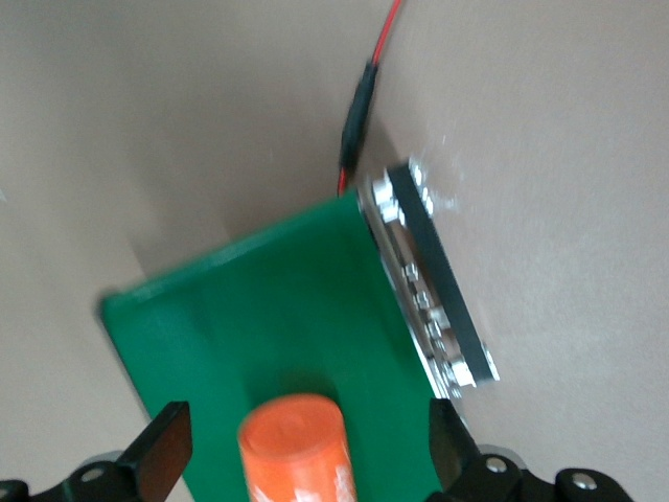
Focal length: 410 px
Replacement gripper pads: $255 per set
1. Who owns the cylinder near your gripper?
I can't tell from the photo.
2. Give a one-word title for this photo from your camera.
Workspace
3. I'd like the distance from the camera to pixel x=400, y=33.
Close to 21.7 centimeters.
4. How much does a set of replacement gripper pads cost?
$255 per set
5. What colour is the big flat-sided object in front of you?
Green
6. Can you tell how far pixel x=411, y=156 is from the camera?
I'd say 23.0 centimeters.
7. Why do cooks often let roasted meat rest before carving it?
Resting helps the meat hold on to its juices when it is cut.
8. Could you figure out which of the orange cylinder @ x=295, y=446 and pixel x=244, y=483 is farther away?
Pixel x=244, y=483 lies farther out.
